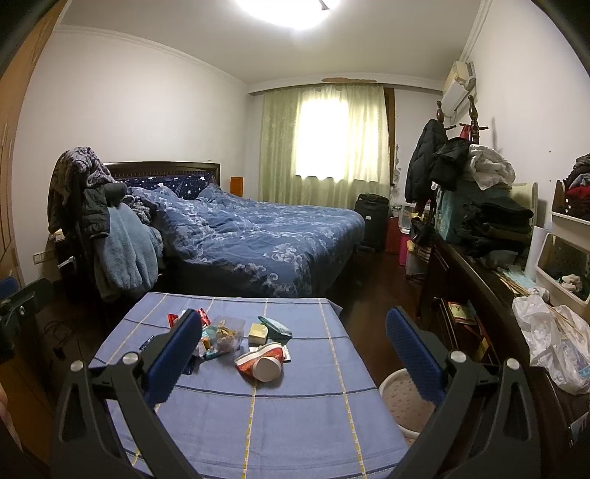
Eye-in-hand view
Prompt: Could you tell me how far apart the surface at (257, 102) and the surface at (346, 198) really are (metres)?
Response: Straight line: 2.289 m.

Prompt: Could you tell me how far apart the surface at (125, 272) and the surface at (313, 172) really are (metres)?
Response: Straight line: 3.045 m.

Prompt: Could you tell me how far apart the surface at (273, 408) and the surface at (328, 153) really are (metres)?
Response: Straight line: 3.321 m.

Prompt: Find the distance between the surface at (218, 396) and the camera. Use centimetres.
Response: It's about 30.2 cm away.

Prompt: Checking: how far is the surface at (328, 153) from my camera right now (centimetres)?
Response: Roughly 315.0 cm.

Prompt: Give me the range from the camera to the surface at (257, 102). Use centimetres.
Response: I'd estimate 335.5 cm.

